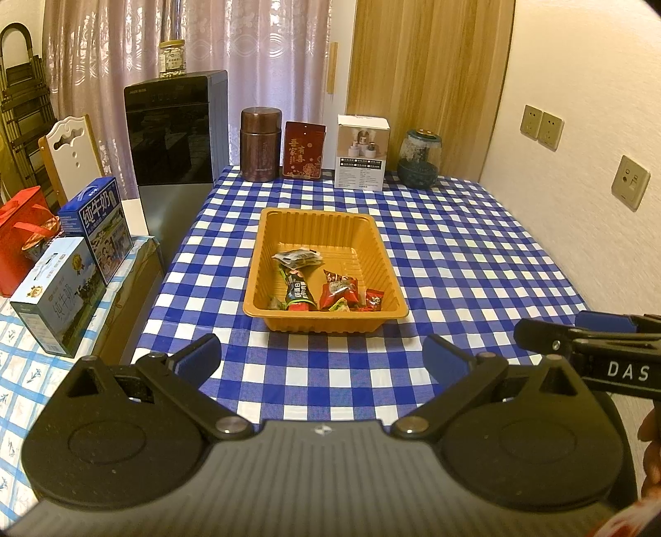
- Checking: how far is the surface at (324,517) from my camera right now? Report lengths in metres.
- 0.036 metres.
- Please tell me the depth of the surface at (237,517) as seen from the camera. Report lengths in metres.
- 0.035 metres.
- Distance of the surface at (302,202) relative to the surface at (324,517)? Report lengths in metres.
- 0.734 metres.
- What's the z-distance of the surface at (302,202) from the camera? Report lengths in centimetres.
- 74.5 centimetres.
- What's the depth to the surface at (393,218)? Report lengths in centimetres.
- 71.8 centimetres.
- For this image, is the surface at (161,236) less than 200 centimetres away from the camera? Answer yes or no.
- Yes.
